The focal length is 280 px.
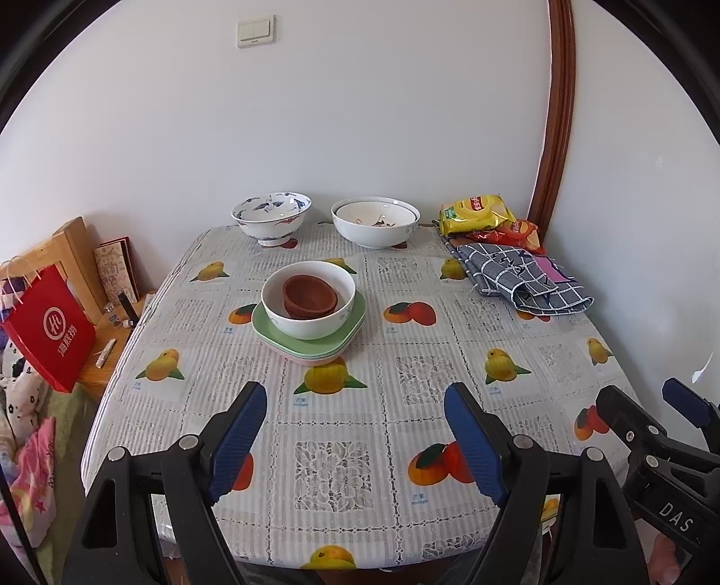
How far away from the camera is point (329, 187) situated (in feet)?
2.119

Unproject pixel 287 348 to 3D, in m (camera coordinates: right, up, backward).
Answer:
(-0.081, -0.042, -0.323)

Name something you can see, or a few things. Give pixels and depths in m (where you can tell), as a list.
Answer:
- folded checked cloth (522, 276)
- blue-patterned footed bowl (272, 217)
- wide white bowl (375, 223)
- table (369, 406): 0.311 m

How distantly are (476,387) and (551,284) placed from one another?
0.322 metres

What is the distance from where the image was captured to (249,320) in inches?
16.14

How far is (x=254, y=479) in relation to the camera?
23.4cm

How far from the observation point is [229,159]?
563 millimetres

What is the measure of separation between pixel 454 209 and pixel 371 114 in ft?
1.015

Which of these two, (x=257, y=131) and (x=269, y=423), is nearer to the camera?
(x=269, y=423)

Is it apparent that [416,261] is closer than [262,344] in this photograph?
No

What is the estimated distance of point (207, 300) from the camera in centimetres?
43.6

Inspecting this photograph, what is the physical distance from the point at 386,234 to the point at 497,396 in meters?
0.358

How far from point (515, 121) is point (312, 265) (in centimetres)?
69.4

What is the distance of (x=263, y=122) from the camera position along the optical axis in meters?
0.519

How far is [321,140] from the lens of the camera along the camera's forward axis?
0.568 m

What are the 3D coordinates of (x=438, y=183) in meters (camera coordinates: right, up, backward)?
(0.221, 0.345, -0.657)

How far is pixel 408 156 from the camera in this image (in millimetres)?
609
